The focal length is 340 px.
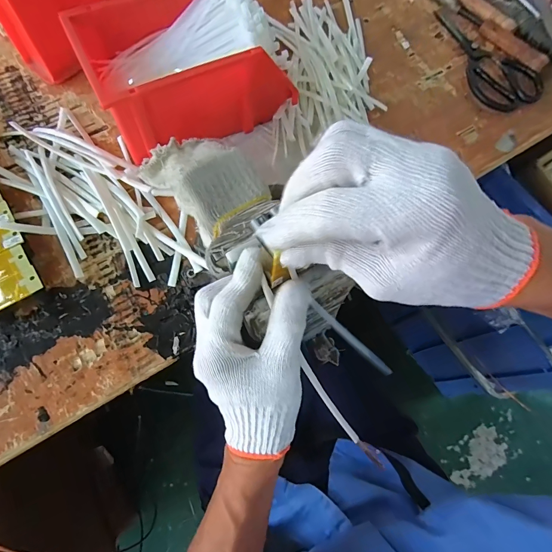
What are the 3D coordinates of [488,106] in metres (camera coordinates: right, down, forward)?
(0.335, -0.267, 0.577)

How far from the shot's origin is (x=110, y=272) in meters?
0.395

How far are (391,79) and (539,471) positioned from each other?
4.246 feet

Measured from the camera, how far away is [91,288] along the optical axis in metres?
0.386

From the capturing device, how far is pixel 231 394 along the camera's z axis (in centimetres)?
24.4

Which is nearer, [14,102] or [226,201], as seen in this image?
[226,201]

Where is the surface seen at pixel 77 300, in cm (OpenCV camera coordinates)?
(-23.5, 2.9, 37.8)

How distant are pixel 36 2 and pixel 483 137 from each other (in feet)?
2.093

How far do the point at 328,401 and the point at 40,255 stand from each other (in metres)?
0.376

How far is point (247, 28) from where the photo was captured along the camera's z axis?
0.426m

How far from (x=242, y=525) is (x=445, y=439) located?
3.714 feet

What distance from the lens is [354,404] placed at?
22.14 inches

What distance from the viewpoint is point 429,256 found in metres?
0.175

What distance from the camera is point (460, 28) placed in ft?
2.126

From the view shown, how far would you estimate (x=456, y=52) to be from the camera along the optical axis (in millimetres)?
623

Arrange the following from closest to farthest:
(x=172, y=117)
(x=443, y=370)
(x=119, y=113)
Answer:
(x=119, y=113) < (x=172, y=117) < (x=443, y=370)

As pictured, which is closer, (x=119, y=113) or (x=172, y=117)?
(x=119, y=113)

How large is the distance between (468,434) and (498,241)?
1243mm

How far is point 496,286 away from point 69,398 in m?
0.394

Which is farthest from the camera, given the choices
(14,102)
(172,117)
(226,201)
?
(14,102)

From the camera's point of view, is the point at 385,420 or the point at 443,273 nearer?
the point at 443,273

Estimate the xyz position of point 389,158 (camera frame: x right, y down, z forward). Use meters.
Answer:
(0.055, -0.058, 0.175)

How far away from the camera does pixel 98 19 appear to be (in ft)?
1.352
